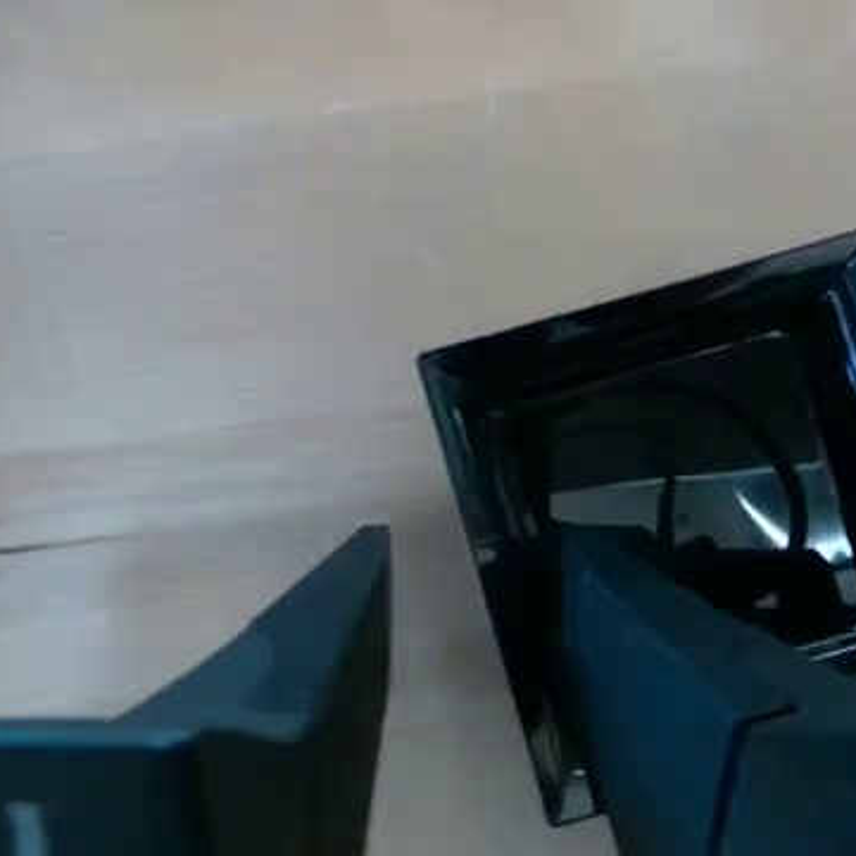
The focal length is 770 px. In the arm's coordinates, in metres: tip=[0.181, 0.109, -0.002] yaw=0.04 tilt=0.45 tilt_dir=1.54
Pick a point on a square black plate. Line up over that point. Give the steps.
Square black plate: at (728, 388)
Where the gripper would land: (485, 568)
Error right in the image: about 0.036 m
Error up in the image: about 0.026 m
Image right, in the arm's axes = (cos(yaw), sin(yaw)) = (cos(0.04), sin(0.04)) = (0.999, 0.040)
Image up, in the arm's axes = (-sin(yaw), cos(yaw)) = (-0.040, 0.999)
Move = error right * image right + error up * image up = 0.036 * (0.999, 0.040) + 0.026 * (-0.040, 0.999) = (0.035, 0.027) m
New position = tip + move = (0.181, 0.109) + (0.035, 0.027) = (0.216, 0.136) m
Length of the move = sqrt(0.035^2 + 0.027^2) = 0.044 m
Lined up before the move (within 0.02 m)? 0.044 >= 0.02, so no
